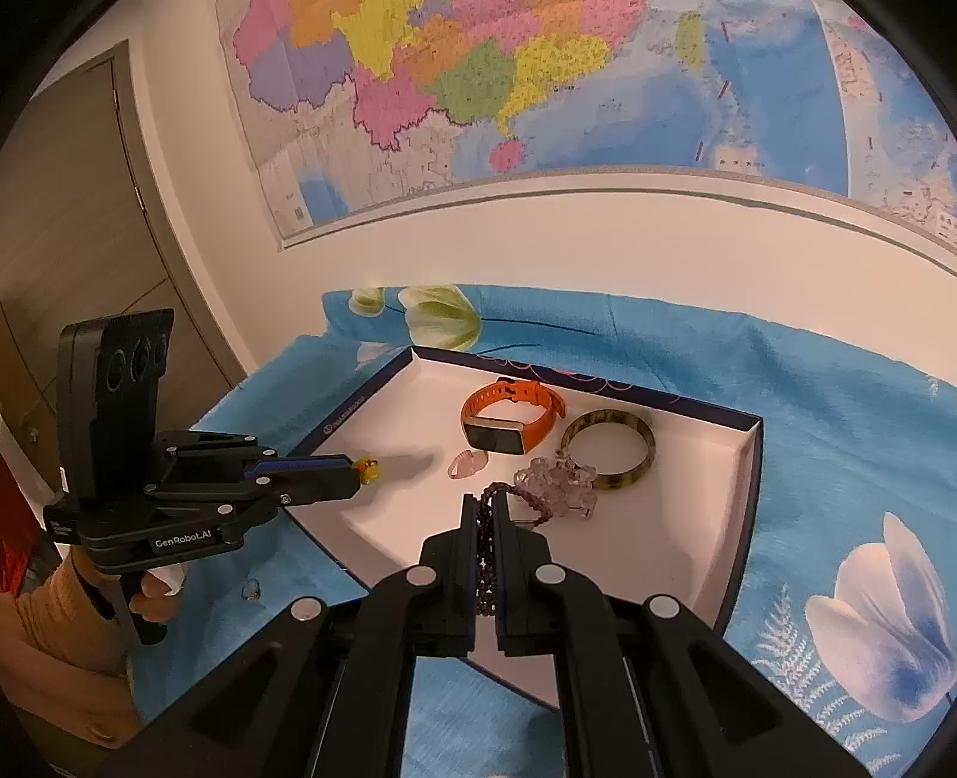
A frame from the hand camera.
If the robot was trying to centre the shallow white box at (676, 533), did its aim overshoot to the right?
No
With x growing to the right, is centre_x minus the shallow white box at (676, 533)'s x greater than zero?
No
